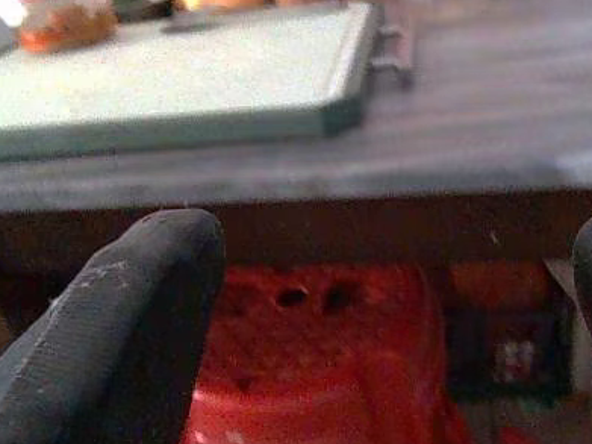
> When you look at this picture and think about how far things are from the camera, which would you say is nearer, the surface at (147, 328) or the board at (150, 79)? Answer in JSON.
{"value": "surface at (147, 328)"}
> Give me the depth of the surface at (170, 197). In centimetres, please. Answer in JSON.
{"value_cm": 35.4}
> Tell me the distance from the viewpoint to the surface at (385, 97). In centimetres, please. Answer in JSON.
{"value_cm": 39.9}
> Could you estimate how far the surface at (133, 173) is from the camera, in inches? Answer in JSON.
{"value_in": 14.6}
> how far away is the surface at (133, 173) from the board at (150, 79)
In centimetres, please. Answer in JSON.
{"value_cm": 13.0}
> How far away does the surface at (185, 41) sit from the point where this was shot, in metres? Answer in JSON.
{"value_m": 0.561}
